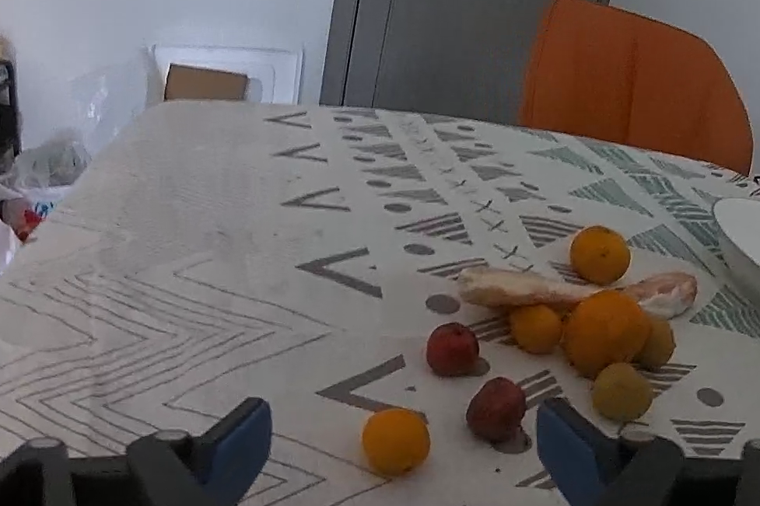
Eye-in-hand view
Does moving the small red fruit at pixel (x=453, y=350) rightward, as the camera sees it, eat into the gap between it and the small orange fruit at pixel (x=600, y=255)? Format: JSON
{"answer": "yes"}
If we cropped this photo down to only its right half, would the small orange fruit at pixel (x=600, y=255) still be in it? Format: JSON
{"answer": "yes"}
